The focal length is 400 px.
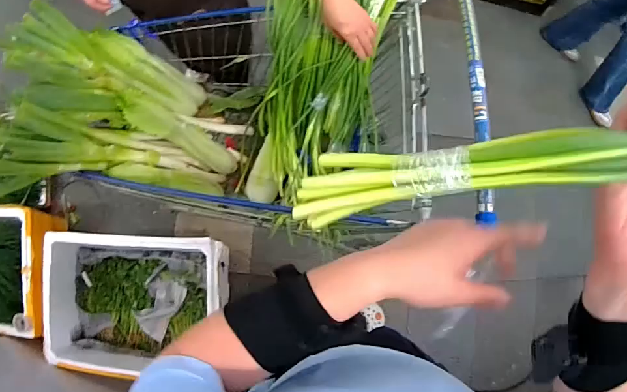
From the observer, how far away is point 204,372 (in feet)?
1.084

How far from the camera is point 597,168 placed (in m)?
0.193

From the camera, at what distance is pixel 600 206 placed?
0.218 meters

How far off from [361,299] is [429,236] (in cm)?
8.4

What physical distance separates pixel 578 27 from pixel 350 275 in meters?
2.231

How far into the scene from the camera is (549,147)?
0.196 meters

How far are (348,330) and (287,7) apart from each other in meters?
0.629

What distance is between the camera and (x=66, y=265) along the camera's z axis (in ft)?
3.850

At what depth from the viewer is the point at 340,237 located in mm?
846

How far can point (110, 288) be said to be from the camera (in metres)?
1.299

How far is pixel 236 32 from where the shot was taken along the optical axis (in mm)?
858

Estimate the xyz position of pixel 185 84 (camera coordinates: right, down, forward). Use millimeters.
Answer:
(-329, -281, 968)

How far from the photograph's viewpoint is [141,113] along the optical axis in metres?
0.810

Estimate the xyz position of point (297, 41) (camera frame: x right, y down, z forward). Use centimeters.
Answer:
(-3.0, -31.4, 77.8)

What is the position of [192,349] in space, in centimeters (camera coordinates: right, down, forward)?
(-11.2, 15.0, 35.6)
